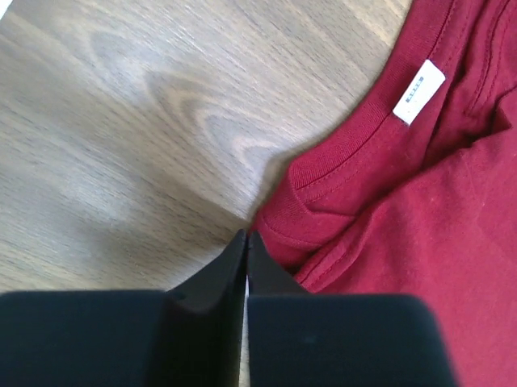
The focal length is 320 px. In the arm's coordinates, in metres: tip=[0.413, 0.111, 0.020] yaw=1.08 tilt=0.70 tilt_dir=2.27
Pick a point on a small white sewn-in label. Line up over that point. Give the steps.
Small white sewn-in label: at (430, 78)
Going straight down, the gripper lands at: (244, 234)
Offset right in the picture ≈ 0.086 m
Offset up in the picture ≈ 0.073 m
Picture right, in the arm's axes = (cos(yaw), sin(yaw)) = (cos(1.08), sin(1.08)) = (0.471, 0.882)
Picture up, in the arm's axes = (-sin(yaw), cos(yaw)) = (-0.882, 0.471)
Move = offset right × picture right + offset up × picture up = 0.086 × (0.471, 0.882) + 0.073 × (-0.882, 0.471) = (-0.024, 0.110) m
Goal = tip + move = (0.413, 0.111) + (-0.024, 0.110) = (0.389, 0.221) m
Length of the move = √((-0.024)² + 0.110²) = 0.113 m
Lined up before the move (within 0.02 m)? 0.113 ≥ 0.02, so no
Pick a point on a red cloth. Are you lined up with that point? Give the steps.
Red cloth: at (393, 207)
Going straight down, the gripper lands at: (244, 234)
Offset right in the picture ≈ 0.072 m
Offset up in the picture ≈ 0.011 m
Picture right, in the arm's axes = (cos(yaw), sin(yaw)) = (cos(1.08), sin(1.08)) = (0.471, 0.882)
Picture up, in the arm's axes = (-sin(yaw), cos(yaw)) = (-0.882, 0.471)
Move = offset right × picture right + offset up × picture up = 0.072 × (0.471, 0.882) + 0.011 × (-0.882, 0.471) = (0.024, 0.069) m
Goal = tip + move = (0.413, 0.111) + (0.024, 0.069) = (0.437, 0.180) m
Length of the move = √(0.024² + 0.069²) = 0.073 m
Lined up (within 0.02 m)? 0.073 ≥ 0.02, so no
